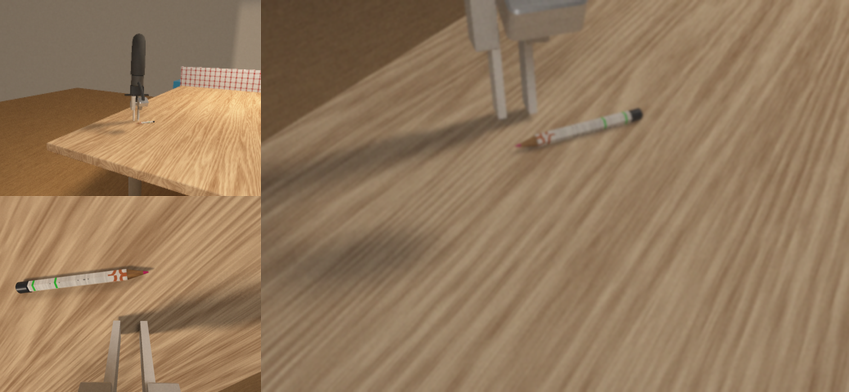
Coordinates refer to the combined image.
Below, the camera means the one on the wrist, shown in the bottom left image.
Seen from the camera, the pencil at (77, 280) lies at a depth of 4 inches.
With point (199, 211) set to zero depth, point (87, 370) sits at 3 inches.
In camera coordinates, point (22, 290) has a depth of 4 inches.
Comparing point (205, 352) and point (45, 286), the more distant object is point (205, 352).
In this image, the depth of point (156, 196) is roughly 3 inches.
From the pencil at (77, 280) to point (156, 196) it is 3 inches.
